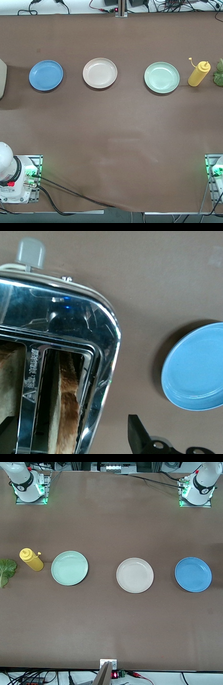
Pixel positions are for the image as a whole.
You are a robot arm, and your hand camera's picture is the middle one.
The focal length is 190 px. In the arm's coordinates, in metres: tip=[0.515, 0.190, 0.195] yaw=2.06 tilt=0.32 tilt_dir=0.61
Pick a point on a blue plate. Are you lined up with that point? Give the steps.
Blue plate: at (202, 368)
Where the gripper would land: (73, 419)
Error right in the image ~ 0.263 m
Error up in the image ~ -0.073 m, after correcting for the viewing angle (in raw pixels, the point is above the landing spot)
Image right, in the arm's axes = (cos(yaw), sin(yaw)) = (cos(2.06), sin(2.06)) = (-0.470, 0.883)
Image up, in the arm's axes = (-sin(yaw), cos(yaw)) = (-0.883, -0.470)
Move = error right * image right + error up * image up = 0.263 * (-0.470, 0.883) + (-0.073) * (-0.883, -0.470) = (-0.059, 0.267) m
Target = tip + move = (0.515, 0.190) + (-0.059, 0.267) = (0.456, 0.457) m
Length of the move = sqrt((-0.059)**2 + 0.267**2) = 0.273 m
Lined up (within 0.02 m)? 0.273 >= 0.02, so no
